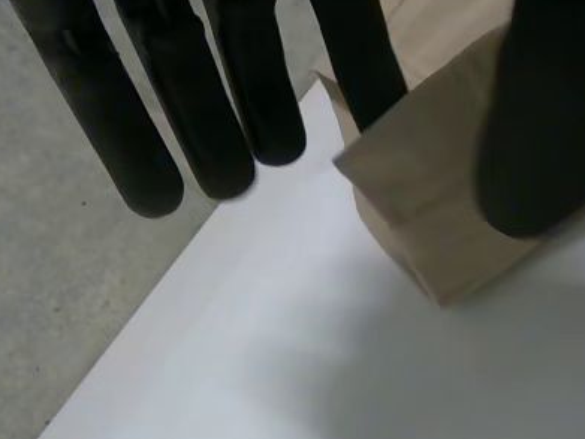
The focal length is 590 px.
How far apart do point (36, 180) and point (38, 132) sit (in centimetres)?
3.8

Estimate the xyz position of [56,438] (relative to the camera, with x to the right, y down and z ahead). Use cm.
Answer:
(-16.4, 15.2, 41.2)

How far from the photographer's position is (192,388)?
0.289 m

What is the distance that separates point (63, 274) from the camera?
47.0 centimetres

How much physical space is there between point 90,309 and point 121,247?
0.179 feet

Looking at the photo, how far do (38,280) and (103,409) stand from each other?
0.138 meters

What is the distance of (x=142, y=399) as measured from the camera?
1.087ft

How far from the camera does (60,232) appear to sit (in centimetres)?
47.1

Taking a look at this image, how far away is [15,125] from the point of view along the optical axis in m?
0.461

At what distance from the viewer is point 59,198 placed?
0.472 meters

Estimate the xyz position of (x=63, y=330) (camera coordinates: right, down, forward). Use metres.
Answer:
(-0.179, 0.087, 0.467)

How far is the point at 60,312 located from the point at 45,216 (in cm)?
7.6

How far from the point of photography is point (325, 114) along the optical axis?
0.464m

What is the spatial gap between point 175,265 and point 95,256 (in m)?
0.064

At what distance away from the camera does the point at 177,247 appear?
50.9cm

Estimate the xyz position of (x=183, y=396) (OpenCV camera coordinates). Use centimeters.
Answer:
(-5.4, 8.7, 29.2)

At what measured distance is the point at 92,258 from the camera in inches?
18.87

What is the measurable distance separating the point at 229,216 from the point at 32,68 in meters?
0.193
